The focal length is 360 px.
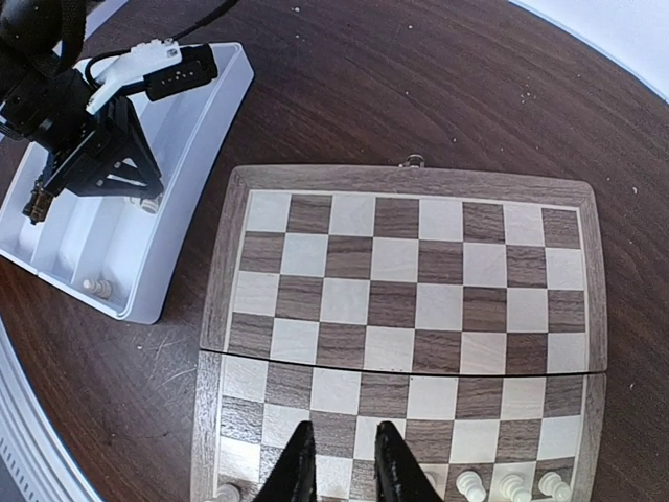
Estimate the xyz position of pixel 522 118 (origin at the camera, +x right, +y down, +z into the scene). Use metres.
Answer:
(0.165, -0.117, 0.279)

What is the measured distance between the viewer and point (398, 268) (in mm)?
230

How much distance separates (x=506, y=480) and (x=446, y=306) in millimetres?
124

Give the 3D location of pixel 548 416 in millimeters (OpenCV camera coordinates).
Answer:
(137, 111, 187)

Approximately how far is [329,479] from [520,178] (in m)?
0.25

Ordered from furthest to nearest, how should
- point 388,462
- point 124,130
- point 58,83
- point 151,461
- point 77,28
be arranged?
point 151,461 > point 124,130 > point 58,83 > point 77,28 > point 388,462

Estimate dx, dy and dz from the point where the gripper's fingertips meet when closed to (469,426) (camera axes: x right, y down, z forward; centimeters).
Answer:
(8.0, 5.7, 10.2)

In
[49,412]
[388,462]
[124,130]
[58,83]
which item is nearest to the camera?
[388,462]

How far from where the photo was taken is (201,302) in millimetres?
267

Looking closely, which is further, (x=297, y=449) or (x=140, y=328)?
(x=140, y=328)

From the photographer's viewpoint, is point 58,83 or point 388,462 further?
point 58,83

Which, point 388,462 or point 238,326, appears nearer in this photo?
point 388,462

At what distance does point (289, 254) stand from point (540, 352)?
0.602 ft

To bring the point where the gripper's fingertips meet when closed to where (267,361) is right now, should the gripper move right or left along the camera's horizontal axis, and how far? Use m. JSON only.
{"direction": "left", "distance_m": 0.049}

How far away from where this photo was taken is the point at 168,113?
0.33 meters

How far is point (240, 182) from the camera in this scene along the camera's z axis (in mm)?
265

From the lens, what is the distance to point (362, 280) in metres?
0.23

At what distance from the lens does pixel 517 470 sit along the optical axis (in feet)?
0.59

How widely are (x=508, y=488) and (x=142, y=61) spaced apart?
0.36m

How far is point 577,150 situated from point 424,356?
0.760 ft

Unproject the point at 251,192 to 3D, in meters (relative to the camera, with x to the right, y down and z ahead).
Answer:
(-0.067, -0.042, 0.261)

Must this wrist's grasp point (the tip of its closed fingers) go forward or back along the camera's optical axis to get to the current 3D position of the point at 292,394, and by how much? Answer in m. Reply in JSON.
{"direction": "forward", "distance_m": 0.122}

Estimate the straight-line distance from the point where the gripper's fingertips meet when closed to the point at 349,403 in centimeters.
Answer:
12.4

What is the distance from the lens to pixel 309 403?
0.694 ft

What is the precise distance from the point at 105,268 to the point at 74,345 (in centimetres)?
8.6

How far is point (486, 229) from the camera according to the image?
0.755ft

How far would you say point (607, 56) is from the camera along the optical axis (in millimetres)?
292
